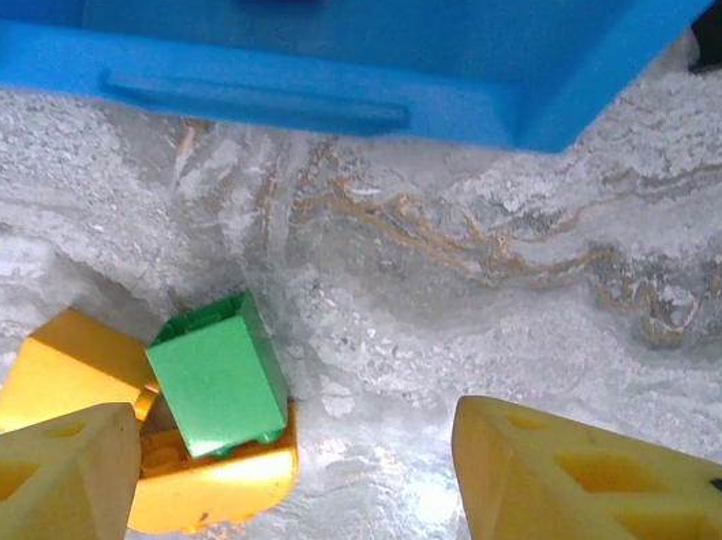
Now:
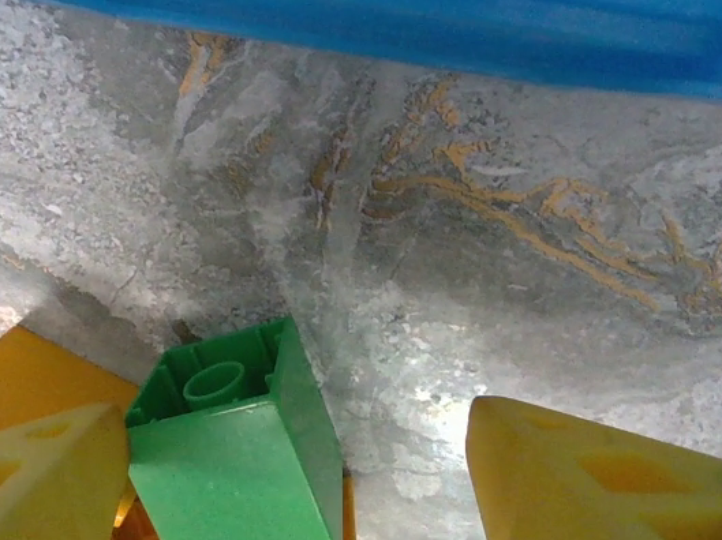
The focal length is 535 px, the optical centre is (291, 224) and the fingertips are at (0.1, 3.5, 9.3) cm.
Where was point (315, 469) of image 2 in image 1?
[266, 370]
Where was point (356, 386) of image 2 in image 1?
[293, 336]
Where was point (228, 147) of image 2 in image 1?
[207, 185]
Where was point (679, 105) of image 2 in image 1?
[458, 150]
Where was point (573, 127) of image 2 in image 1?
[405, 165]
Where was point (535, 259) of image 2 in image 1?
[394, 244]
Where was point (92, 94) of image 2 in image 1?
[124, 156]
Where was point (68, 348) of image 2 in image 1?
[102, 321]
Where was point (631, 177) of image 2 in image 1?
[441, 192]
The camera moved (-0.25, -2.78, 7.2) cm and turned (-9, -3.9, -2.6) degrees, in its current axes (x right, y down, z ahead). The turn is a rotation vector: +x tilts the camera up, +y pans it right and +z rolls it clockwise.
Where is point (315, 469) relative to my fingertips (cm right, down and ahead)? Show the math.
In image 1: (266, 370)
Lens distortion: small
With the camera's turn undone = (266, 370) rotated by (9, 3.9, 2.6) degrees = (298, 282)
Disparity in y = 282 - 469 = -187 px
Pixels from centre = 282 - 224 = 58 px
Depth = (focal length · move down - pixels from centre · move ahead) / disparity = (535 · (-2.78) - 58 · 7.2) / (-187) = (-1487.3 - 417.6) / (-187) = -1904.9 / (-187) = 10.2 cm
Right of the camera = (x - centre x) · depth / focal length = (315 - 291) · 10.2 / 535 = 0.5 cm
Down from the camera = (y - centre y) · depth / focal length = (469 - 224) · 10.2 / 535 = 4.7 cm
From the fingertips = (right, down, depth) - fingertips = (0.5, 4.7, 10.2) - (0.1, 3.5, 9.3) = (0.4, 1.2, 0.9) cm
Between the fingers? maybe
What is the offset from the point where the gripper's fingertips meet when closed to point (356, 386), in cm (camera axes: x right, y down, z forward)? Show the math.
In image 1: (293, 336)
Lens distortion: small
With the camera's turn undone = (293, 336) rotated by (9, 3.9, 2.6) degrees = (326, 251)
Disparity in y = 251 - 386 = -135 px
Pixels from centre = 251 - 224 = 27 px
Depth = (focal length · move down - pixels from centre · move ahead) / disparity = (535 · (-2.78) - 27 · 7.2) / (-135) = (-1487.3 - 194.4) / (-135) = -1681.7 / (-135) = 12.5 cm
Right of the camera = (x - centre x) · depth / focal length = (356 - 291) · 12.5 / 535 = 1.5 cm
Down from the camera = (y - centre y) · depth / focal length = (386 - 224) · 12.5 / 535 = 3.8 cm
From the fingertips = (right, down, depth) - fingertips = (1.5, 3.8, 12.5) - (0.1, 3.5, 9.3) = (1.4, 0.3, 3.2) cm
Between the fingers? no
